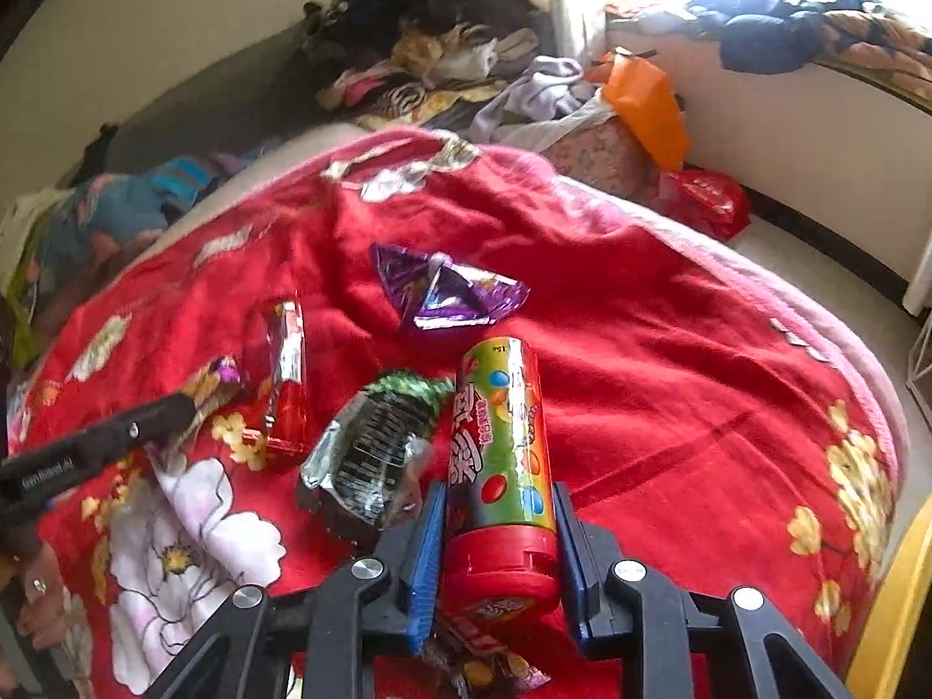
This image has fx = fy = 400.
Question: In the photo, is the orange bag seen at [645, 110] further right or further left than the red cap seen at [501, 560]?
Answer: right

Question: Using the wrist camera's axes, express the position of the small dark wrapper seen at [482, 675] relative to the green-black wrapper seen at [377, 456] as left/right, up/down and forward/back distances. Report lengths in millimetres. Use signs: + is right and up and forward.
Answer: 41, -58, -50

Question: What depth direction, closer to the camera or farther from it, takes the orange bag seen at [645, 110] to the purple wrapper seen at [446, 286]?
Answer: closer

Question: To bring the small dark wrapper seen at [482, 675] to the red bag seen at [704, 198], is the motion to the right or to the left in the image?
Answer: right

Question: Moving the small dark wrapper seen at [482, 675] toward the purple wrapper seen at [446, 286]: up or down, as seen in the picture?
Answer: up

Question: relative to the purple wrapper seen at [446, 286], is the red bag seen at [704, 198] left or right in the picture?
Answer: right

Question: The red bag seen at [704, 198] doesn't move. Which direction in the frame, up or down, does the red cap seen at [501, 560] have to travel to reach it?
Answer: up

Question: Within the camera frame, is the orange bag seen at [645, 110] situated up or down from the purple wrapper seen at [446, 286]?
Answer: up

